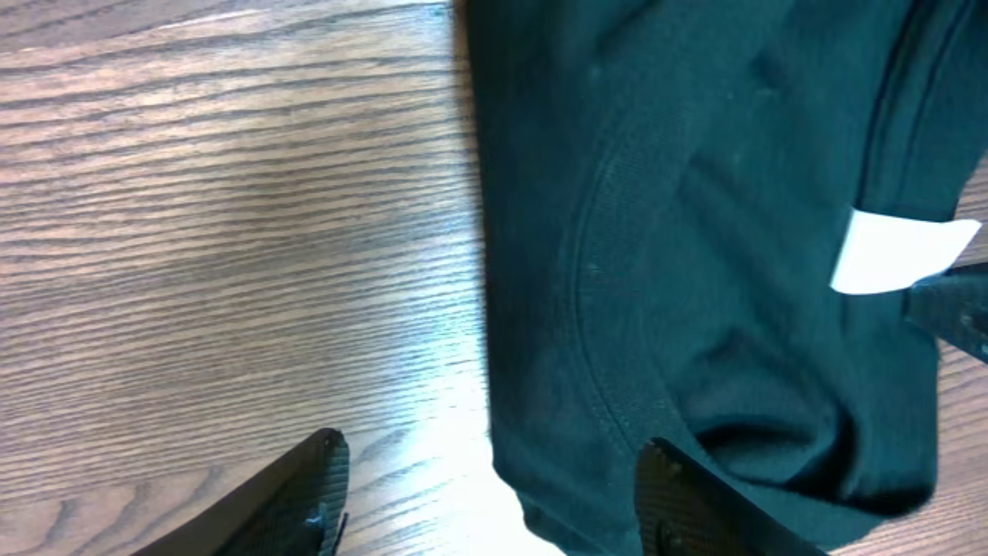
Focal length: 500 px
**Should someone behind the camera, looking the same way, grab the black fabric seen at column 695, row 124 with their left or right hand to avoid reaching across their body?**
Right

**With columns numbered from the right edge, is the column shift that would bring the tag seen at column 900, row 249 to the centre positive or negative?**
Positive

